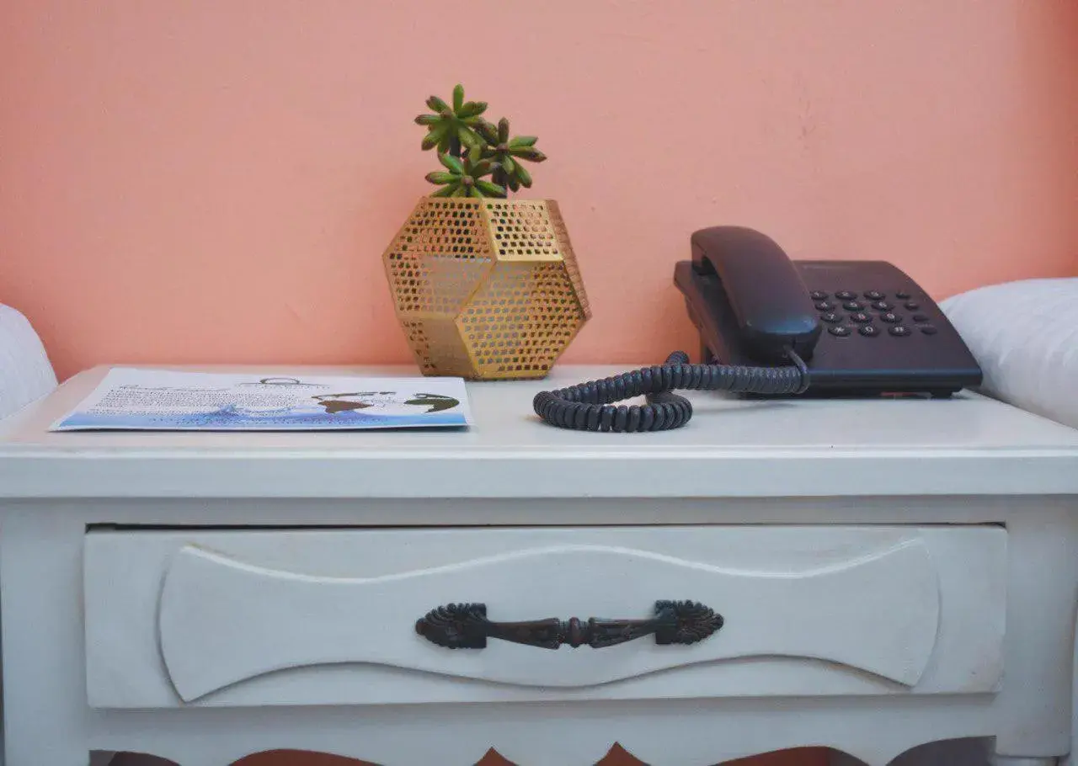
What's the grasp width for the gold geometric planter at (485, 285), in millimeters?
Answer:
119
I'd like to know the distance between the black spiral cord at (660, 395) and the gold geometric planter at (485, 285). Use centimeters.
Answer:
14.2
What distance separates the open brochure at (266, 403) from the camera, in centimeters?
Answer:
76.3
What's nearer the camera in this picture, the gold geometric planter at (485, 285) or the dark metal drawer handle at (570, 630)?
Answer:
dark metal drawer handle
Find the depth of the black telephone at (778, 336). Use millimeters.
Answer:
812
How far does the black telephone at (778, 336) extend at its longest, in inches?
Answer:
9.4
